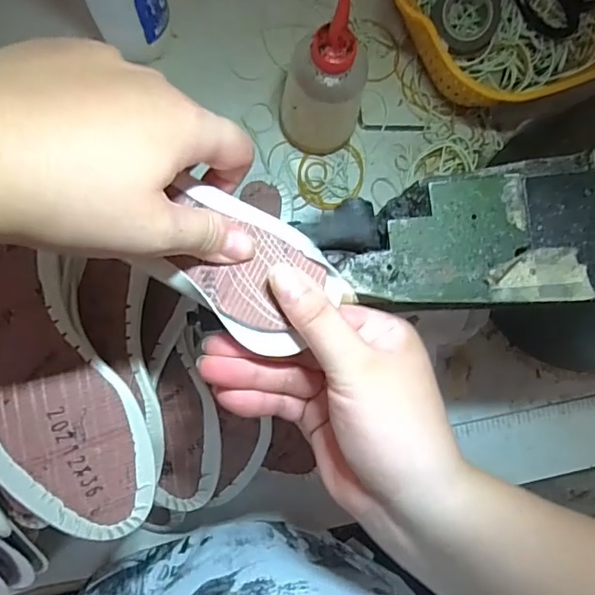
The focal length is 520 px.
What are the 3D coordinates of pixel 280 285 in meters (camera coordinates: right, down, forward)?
(-0.007, -0.005, 0.236)

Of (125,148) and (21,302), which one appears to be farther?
(21,302)

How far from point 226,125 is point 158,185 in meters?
0.05

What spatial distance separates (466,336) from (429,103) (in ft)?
0.69

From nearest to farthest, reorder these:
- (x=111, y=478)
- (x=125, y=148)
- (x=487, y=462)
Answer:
(x=125, y=148) → (x=111, y=478) → (x=487, y=462)

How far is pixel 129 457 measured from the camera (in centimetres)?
30.1

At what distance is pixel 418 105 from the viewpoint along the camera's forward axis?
0.46 meters

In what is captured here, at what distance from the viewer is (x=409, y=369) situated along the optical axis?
23.2cm

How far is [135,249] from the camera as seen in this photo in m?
0.20

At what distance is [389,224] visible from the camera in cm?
26.9

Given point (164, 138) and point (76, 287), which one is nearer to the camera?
point (164, 138)

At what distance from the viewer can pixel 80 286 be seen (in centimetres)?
34.2

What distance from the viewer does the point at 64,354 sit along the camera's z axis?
0.29 meters

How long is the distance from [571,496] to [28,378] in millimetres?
1333

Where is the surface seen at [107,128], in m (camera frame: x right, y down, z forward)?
(-0.064, -0.057, 0.180)

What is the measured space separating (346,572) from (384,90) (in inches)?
15.12

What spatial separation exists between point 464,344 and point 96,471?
1.012ft

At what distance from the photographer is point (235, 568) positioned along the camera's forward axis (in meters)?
0.32

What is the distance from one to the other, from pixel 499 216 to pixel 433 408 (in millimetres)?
113

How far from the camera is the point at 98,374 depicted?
0.962 feet

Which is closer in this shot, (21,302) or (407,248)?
(407,248)

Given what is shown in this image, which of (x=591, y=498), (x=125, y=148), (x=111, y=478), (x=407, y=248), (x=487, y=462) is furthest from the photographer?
(x=591, y=498)

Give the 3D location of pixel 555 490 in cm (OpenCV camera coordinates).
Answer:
(61.8, 46.2, 121.7)
